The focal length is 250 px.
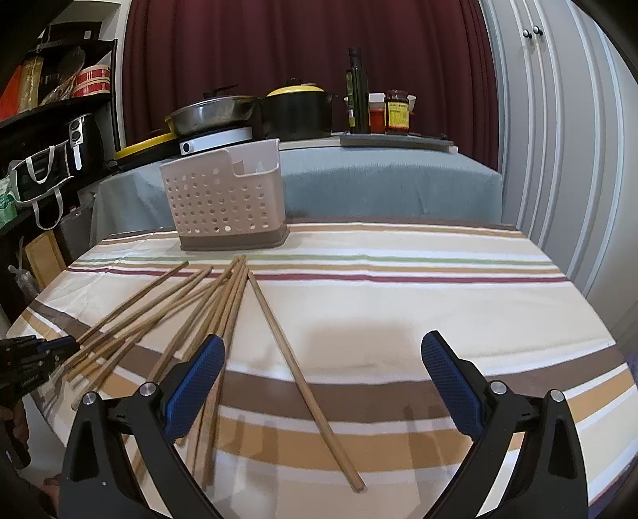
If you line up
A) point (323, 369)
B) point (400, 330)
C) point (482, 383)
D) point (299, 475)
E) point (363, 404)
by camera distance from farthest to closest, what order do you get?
point (400, 330) > point (323, 369) > point (363, 404) > point (299, 475) > point (482, 383)

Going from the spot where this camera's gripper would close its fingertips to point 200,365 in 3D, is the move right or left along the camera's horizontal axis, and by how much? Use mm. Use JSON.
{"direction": "left", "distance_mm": 51}

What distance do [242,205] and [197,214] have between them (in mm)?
79

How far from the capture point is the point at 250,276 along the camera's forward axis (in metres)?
0.271

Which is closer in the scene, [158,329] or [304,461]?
[304,461]

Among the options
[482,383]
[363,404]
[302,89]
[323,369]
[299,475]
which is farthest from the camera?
[302,89]

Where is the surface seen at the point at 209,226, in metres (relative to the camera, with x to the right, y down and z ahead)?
(-0.167, -0.063, 0.328)

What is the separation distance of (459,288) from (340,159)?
0.390 meters

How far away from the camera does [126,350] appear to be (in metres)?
0.173

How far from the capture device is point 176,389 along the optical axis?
6.8 cm

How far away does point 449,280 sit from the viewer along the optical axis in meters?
0.245

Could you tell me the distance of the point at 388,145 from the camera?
1.700 feet

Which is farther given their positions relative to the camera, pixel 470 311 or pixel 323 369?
pixel 470 311

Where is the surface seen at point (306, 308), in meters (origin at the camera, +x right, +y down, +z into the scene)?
(-0.016, 0.036, 0.224)

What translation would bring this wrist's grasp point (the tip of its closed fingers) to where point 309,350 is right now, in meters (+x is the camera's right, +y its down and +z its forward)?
(-0.012, 0.026, 0.053)

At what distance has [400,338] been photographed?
18.4 centimetres

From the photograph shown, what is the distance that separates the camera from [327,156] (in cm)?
51.0

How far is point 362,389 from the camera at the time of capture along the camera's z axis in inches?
5.84

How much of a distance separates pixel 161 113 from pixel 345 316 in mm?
1355

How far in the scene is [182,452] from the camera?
105 millimetres

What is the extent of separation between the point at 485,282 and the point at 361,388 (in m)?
0.191

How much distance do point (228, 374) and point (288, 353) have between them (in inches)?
1.96

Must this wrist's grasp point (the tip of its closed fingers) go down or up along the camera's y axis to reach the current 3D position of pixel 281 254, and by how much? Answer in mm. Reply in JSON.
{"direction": "up", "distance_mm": 56}

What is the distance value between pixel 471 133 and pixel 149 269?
1.015 m

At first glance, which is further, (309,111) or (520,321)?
(309,111)

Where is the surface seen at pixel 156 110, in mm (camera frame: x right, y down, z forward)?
(-858, -818, 839)

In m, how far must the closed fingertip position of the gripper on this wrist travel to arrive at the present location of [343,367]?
0.051
